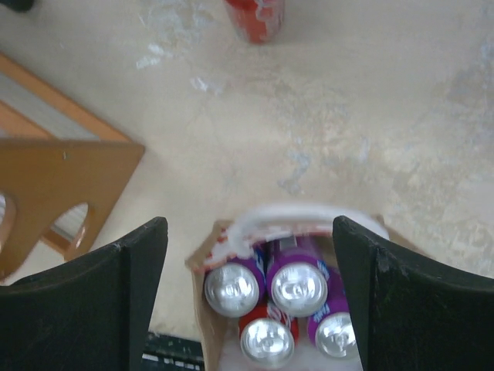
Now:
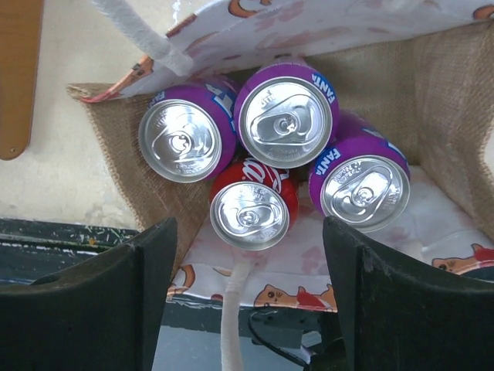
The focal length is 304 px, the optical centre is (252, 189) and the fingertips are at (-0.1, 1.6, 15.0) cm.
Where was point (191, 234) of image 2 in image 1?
[218, 350]
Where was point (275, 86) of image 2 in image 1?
[295, 266]
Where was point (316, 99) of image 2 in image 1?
[318, 276]
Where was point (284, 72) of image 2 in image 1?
[301, 259]
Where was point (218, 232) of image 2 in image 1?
[244, 352]
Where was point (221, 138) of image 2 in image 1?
[259, 291]
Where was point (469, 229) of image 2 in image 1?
out of view
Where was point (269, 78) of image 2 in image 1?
[293, 261]
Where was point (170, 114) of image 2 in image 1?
[227, 272]
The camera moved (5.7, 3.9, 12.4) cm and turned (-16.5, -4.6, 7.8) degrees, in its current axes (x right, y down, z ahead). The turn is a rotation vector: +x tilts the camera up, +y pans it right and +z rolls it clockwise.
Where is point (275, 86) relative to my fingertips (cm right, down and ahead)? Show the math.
Same point in image 1: (295, 266)
Lens distortion: small
Corrected for the turn = (295, 266) rotated by (16.5, 4.6, -7.8) degrees = (323, 169)
Parallax in y = 169 - 86 = 83 px
Pixels from centre = 169 - 189 = -20 px
Depth = (focal length * move down - pixels from centre * move ahead) / parallax = (304 * 3.9 - (-20) * 12.4) / 83 = (1185.6 - (-248)) / 83 = 1433.6 / 83 = 17.3 cm
Right of the camera = (x - centre x) * depth / focal length = (275 - 252) * 17.3 / 304 = 1.3 cm
Down from the camera = (y - centre y) * depth / focal length = (86 - 189) * 17.3 / 304 = -5.9 cm
From the fingertips = (right, down, depth) - fingertips = (1.3, -5.9, 17.3) - (-0.1, 1.6, 15.0) = (1.4, -7.5, 2.3) cm
Between the fingers? no
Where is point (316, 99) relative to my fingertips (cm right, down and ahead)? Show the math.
Same point in image 1: (318, 276)
Lens distortion: small
Corrected for the turn = (318, 276) rotated by (16.5, 4.6, -7.8) degrees = (347, 176)
Parallax in y = 176 - 99 = 77 px
Pixels from centre = 176 - 189 = -13 px
Depth = (focal length * move down - pixels from centre * move ahead) / parallax = (304 * 3.9 - (-13) * 12.4) / 77 = (1185.6 - (-161.2)) / 77 = 1346.8 / 77 = 17.5 cm
Right of the camera = (x - centre x) * depth / focal length = (316 - 252) * 17.5 / 304 = 3.7 cm
Down from the camera = (y - centre y) * depth / focal length = (99 - 189) * 17.5 / 304 = -5.2 cm
From the fingertips = (right, down, depth) - fingertips = (3.7, -5.2, 17.5) - (-0.1, 1.6, 15.0) = (3.8, -6.8, 2.5) cm
Between the fingers? no
